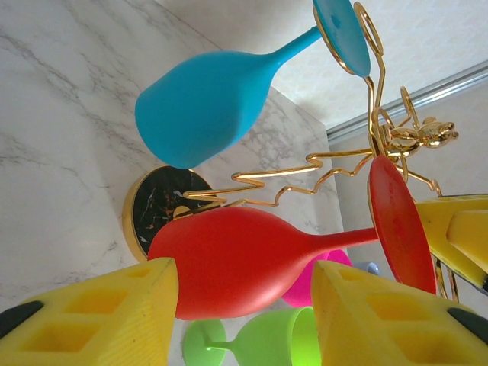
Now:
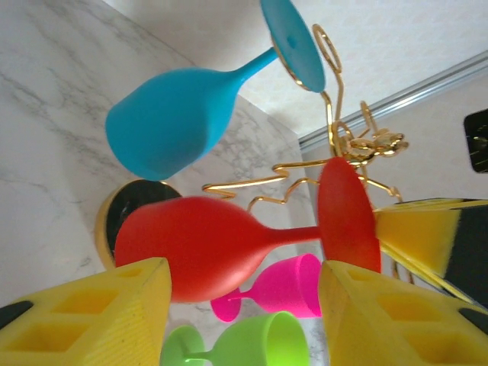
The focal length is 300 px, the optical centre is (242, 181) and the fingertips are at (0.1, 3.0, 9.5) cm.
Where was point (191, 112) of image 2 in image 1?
[223, 97]
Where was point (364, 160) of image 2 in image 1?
[406, 151]
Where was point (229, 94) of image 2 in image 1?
[264, 78]
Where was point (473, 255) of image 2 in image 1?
out of view
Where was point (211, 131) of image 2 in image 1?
[243, 119]
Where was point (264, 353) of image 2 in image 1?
[289, 347]
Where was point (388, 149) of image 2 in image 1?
[434, 140]
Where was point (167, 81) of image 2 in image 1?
[198, 64]
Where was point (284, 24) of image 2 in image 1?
[328, 1]
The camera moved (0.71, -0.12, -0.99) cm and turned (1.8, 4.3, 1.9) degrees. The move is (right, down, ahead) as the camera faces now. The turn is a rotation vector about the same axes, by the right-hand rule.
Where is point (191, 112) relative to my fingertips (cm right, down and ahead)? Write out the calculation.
In image 1: (223, 97)
Lens distortion: small
Without the rotation = (223, 97) rotated by (-1.8, -4.3, -1.9) degrees = (198, 108)
Shift in x = 198 − 191 = 7 px, too small to triangulate
Depth ≈ 21.9 cm
Right of the camera = (x − centre x) × depth ÷ focal length = (191 − 242) × 21.9 ÷ 300 = -3.7 cm
Down from the camera = (y − centre y) × depth ÷ focal length = (112 − 181) × 21.9 ÷ 300 = -5.0 cm
From the fingertips = (right, down, depth) − fingertips = (-3.7, -5.0, 21.9) − (0.1, 3.0, 9.5) = (-3.8, -8.0, 12.4) cm
Between the fingers? no
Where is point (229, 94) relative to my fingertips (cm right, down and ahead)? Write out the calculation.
In image 1: (264, 78)
Lens distortion: small
Without the rotation = (264, 78) rotated by (-1.8, -4.3, -1.9) degrees = (238, 88)
Shift in x = 238 − 229 = 9 px, too small to triangulate
Depth ≈ 22.0 cm
Right of the camera = (x − centre x) × depth ÷ focal length = (229 − 242) × 22.0 ÷ 300 = -1.0 cm
Down from the camera = (y − centre y) × depth ÷ focal length = (94 − 181) × 22.0 ÷ 300 = -6.4 cm
From the fingertips = (right, down, depth) − fingertips = (-1.0, -6.4, 22.0) − (0.1, 3.0, 9.5) = (-1.1, -9.4, 12.5) cm
Between the fingers? no
